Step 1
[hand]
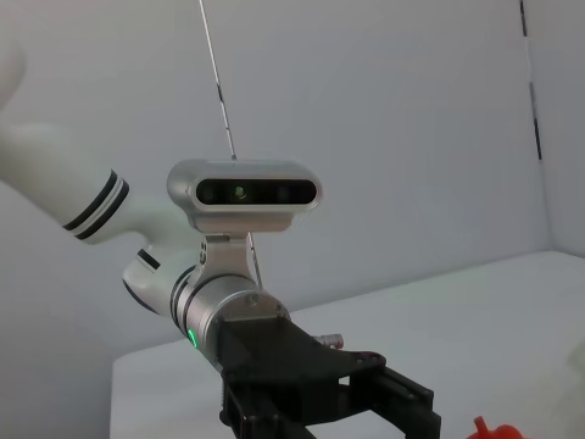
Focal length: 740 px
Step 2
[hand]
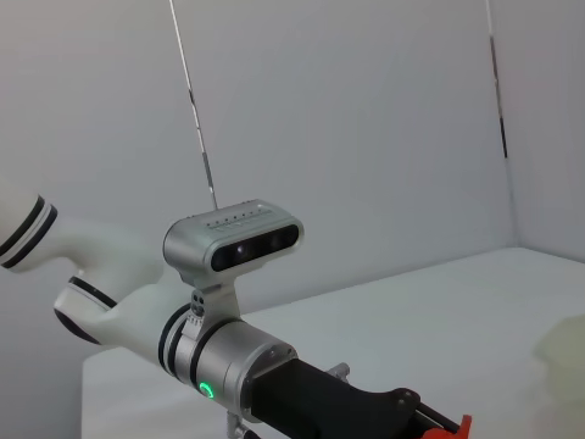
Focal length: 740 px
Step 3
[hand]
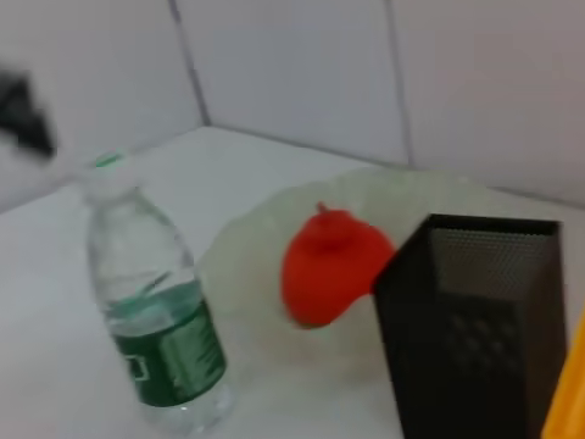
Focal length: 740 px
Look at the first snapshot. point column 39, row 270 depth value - 86.1 cm
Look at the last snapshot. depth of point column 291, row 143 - 89.3 cm
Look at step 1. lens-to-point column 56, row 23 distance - 83.6 cm
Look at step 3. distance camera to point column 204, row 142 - 97.7 cm
